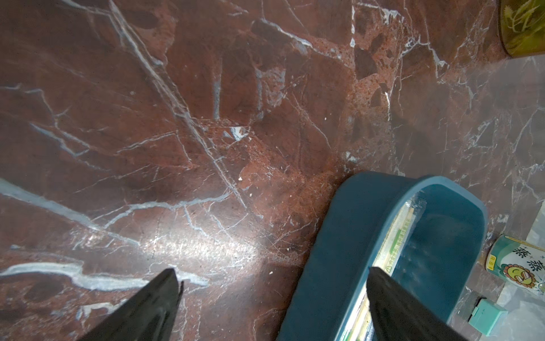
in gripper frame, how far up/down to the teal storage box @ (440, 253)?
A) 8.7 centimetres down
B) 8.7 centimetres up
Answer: A
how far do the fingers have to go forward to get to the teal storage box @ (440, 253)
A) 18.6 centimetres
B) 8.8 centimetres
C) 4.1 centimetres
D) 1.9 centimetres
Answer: B
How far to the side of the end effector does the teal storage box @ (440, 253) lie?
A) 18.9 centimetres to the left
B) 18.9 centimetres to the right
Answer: B
